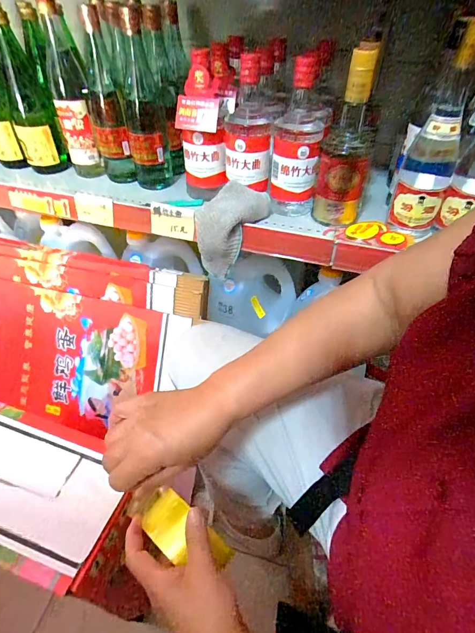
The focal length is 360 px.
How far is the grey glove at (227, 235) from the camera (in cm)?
60.3
